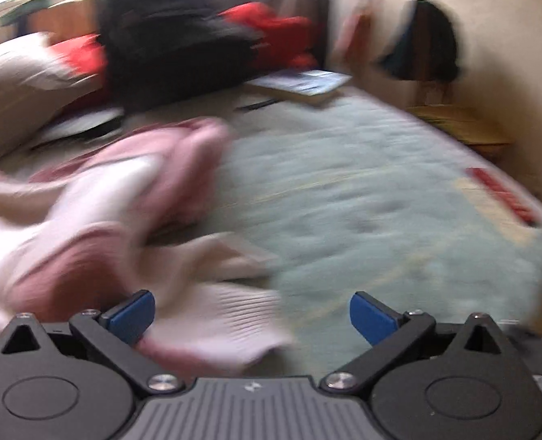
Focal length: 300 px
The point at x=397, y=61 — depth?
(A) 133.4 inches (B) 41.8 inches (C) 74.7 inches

B

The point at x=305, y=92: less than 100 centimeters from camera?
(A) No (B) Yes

B

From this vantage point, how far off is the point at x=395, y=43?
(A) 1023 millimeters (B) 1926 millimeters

A

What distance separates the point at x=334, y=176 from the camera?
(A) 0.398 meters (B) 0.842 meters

A

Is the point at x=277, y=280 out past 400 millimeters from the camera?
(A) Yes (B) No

B

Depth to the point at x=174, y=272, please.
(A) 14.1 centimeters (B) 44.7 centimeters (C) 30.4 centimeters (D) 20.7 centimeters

D

